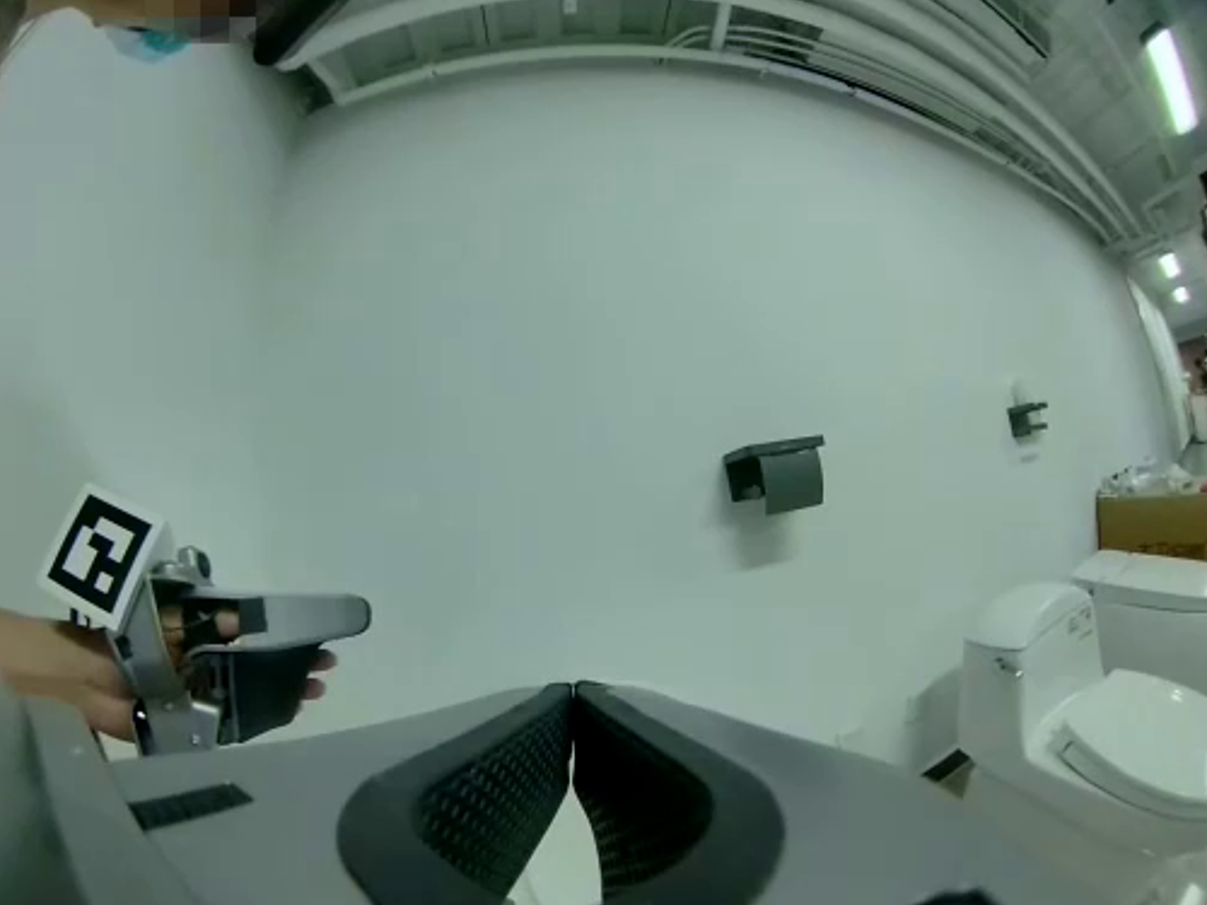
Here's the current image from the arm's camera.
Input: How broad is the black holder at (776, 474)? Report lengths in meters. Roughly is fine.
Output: Roughly 0.18 meters.
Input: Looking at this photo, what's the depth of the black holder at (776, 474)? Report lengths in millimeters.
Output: The black holder at (776, 474) sits about 609 millimeters away.
